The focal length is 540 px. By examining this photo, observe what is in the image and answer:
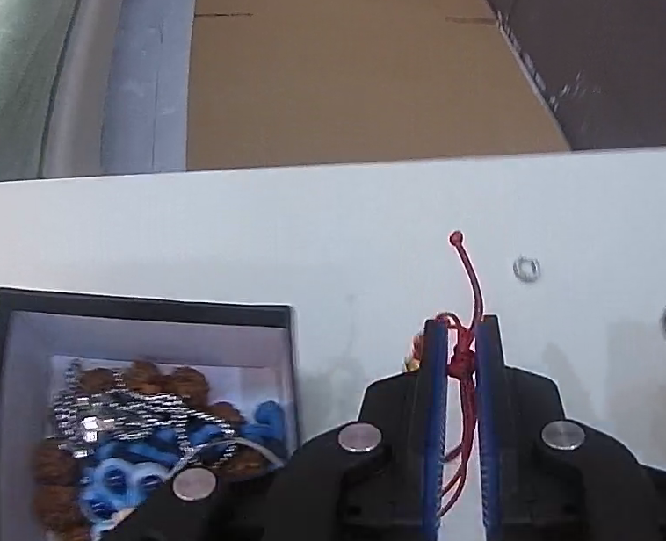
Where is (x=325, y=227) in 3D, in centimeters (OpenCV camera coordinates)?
(-0.4, -2.0, 25.4)

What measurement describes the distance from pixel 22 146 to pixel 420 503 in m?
0.386

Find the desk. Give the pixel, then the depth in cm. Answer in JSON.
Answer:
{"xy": [594, 207], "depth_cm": 28.1}

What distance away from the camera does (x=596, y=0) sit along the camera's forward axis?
78.1cm

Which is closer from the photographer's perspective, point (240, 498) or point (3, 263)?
point (240, 498)

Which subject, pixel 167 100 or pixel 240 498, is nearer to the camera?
pixel 240 498

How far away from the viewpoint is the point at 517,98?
977 millimetres

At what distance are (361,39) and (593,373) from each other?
91.9cm

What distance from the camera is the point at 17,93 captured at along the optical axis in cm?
32.7

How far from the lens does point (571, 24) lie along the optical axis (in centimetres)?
85.9

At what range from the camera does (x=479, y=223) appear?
0.266m

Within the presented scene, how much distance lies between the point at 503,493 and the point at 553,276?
209 mm

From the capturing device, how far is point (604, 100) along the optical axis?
0.820 meters

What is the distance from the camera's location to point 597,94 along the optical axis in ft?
2.719

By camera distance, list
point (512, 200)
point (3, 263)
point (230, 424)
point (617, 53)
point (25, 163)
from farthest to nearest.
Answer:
1. point (617, 53)
2. point (25, 163)
3. point (512, 200)
4. point (3, 263)
5. point (230, 424)

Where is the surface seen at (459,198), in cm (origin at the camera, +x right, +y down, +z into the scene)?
(6.5, -3.7, 27.3)

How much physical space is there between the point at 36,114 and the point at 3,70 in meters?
0.077

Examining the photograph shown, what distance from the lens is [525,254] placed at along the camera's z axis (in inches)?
10.27
